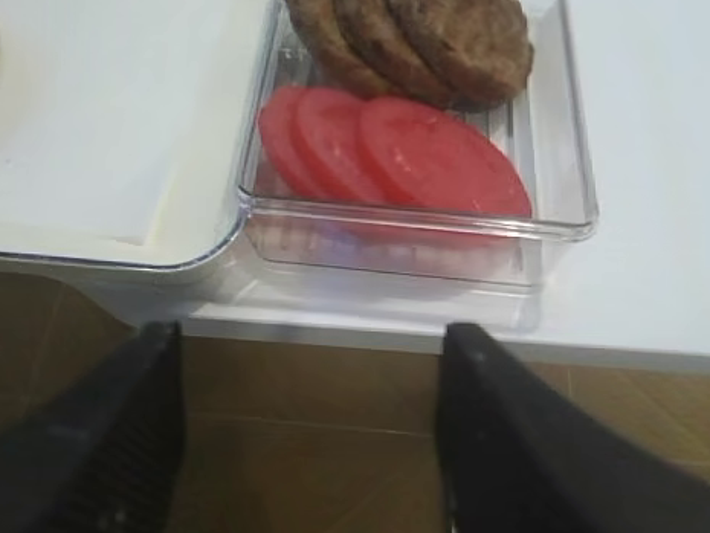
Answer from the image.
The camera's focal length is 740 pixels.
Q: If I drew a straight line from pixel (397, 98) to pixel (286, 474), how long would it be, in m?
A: About 0.823m
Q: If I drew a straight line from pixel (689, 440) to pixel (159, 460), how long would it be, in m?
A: About 1.153m
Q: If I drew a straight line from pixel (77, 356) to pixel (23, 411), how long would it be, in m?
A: About 0.104m
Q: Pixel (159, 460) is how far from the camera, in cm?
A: About 10.6cm
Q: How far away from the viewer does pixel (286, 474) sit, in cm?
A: About 105.8cm
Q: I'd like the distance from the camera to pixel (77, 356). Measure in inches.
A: About 43.8in
